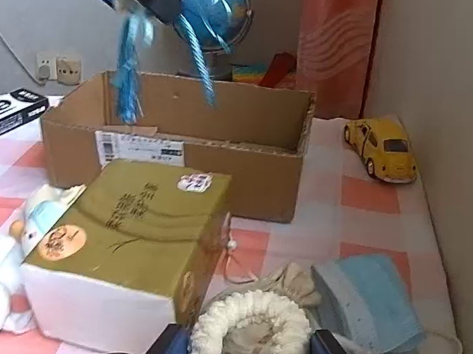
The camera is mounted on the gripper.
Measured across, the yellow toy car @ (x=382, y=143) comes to five centimetres.
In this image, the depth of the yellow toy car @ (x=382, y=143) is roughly forty-seven centimetres.
